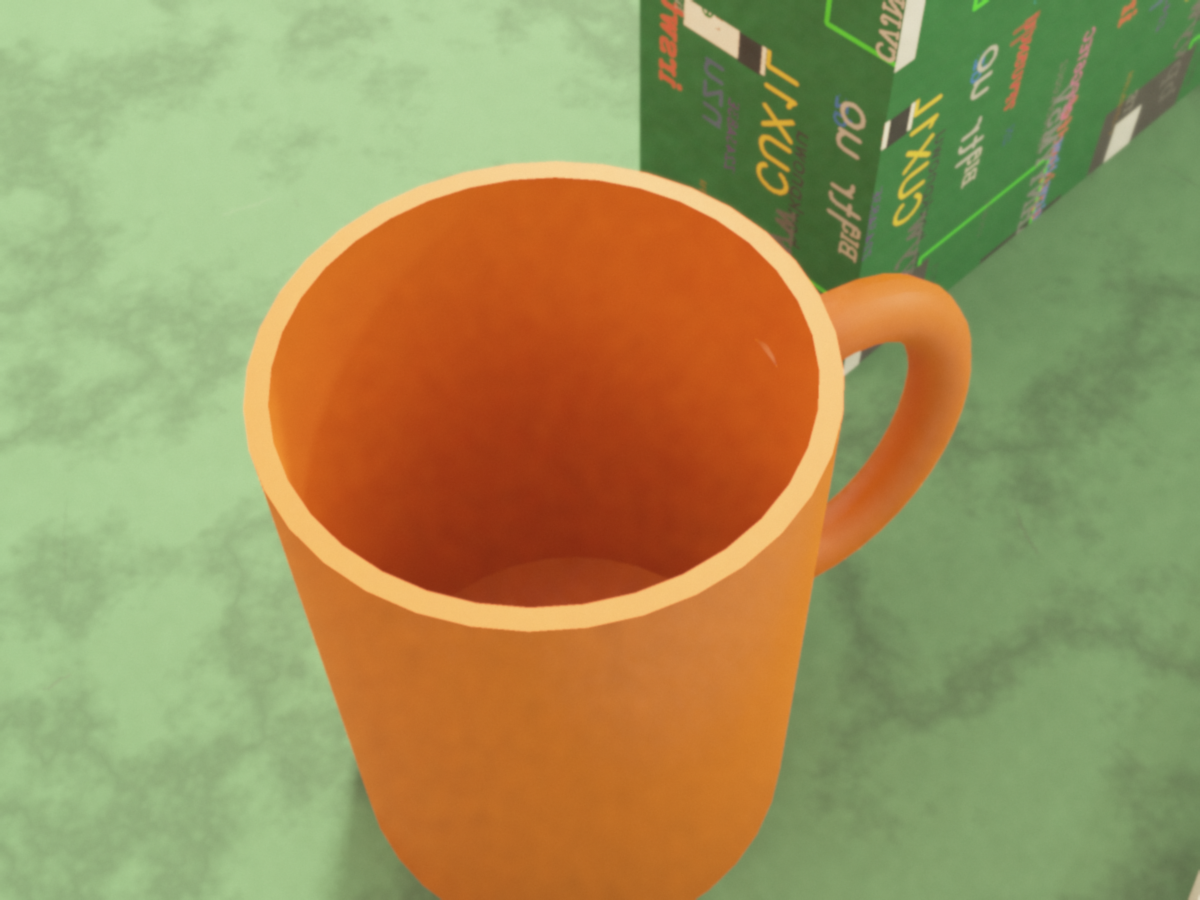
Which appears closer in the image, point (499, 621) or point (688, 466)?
point (499, 621)

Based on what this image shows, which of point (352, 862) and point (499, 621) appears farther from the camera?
point (352, 862)

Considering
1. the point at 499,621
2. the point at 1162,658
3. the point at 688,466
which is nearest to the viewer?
the point at 499,621

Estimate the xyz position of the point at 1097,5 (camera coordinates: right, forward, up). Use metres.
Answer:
(0.098, 0.302, 0.087)

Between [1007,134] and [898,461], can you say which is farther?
[1007,134]

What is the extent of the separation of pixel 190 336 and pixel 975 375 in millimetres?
169

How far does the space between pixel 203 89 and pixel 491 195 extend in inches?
7.65

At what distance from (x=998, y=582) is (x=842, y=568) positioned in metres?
0.030

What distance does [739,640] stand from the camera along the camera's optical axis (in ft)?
0.628

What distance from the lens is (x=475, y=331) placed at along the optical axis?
23.7 cm

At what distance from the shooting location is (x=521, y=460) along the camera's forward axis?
10.53 inches

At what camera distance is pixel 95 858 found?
0.265m

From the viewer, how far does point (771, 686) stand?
0.708 feet

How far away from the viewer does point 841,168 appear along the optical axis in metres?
0.283

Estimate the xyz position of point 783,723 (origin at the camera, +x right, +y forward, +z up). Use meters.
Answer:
(0.029, 0.242, -0.043)

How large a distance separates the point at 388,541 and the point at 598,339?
51 millimetres

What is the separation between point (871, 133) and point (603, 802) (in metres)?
0.130

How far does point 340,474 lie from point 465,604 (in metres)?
0.064

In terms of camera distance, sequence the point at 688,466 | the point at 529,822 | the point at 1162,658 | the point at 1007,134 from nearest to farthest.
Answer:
the point at 529,822 < the point at 688,466 < the point at 1162,658 < the point at 1007,134

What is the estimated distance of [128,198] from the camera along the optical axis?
36.1 centimetres

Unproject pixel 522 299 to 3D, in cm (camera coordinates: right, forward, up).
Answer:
(-1.2, 23.5, 2.3)

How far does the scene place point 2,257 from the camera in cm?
35.0

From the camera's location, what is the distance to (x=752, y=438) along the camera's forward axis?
23.6 centimetres
